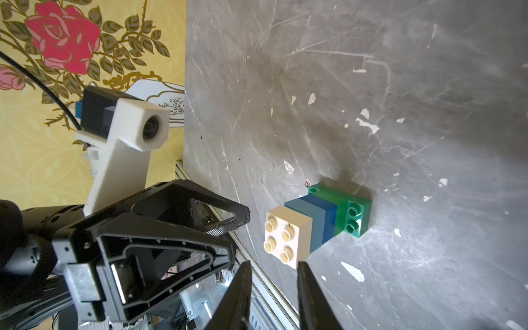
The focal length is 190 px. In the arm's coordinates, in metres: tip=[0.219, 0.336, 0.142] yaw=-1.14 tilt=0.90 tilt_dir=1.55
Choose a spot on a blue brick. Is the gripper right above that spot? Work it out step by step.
Blue brick: pixel (329, 206)
Going straight down, the gripper lands at: (369, 213)
Gap right in the image ≈ -0.020 m
Gap up in the image ≈ 0.009 m
Image right, in the arm's axes = (cos(yaw), sin(yaw)) = (cos(-1.14), sin(-1.14)) = (0.418, -0.909)
Image up, in the arm's axes = (-sin(yaw), cos(yaw)) = (0.909, 0.418)
Move = gap right × image right + gap up × image up = -0.020 × (0.418, -0.909) + 0.009 × (0.909, 0.418) = (0.000, 0.022) m
New position = tip + move = (0.219, 0.336) + (0.000, 0.022) = (0.219, 0.358) m
Distance to move = √(0.000² + 0.022²) = 0.022 m
Lined up (within 0.02 m)? 0.022 ≥ 0.02, so no
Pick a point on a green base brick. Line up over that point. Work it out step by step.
Green base brick: pixel (354, 206)
Going straight down, the gripper lands at: (369, 213)
Gap right in the image ≈ -0.009 m
Gap up in the image ≈ 0.006 m
Image right, in the arm's axes = (cos(yaw), sin(yaw)) = (cos(-1.14), sin(-1.14)) = (0.418, -0.909)
Image up, in the arm's axes = (-sin(yaw), cos(yaw)) = (0.909, 0.418)
Move = gap right × image right + gap up × image up = -0.009 × (0.418, -0.909) + 0.006 × (0.909, 0.418) = (0.002, 0.011) m
New position = tip + move = (0.219, 0.336) + (0.002, 0.011) = (0.221, 0.347) m
Distance to move = √(0.002² + 0.011²) = 0.011 m
Lined up already (within 0.02 m)? 0.011 < 0.02, so yes
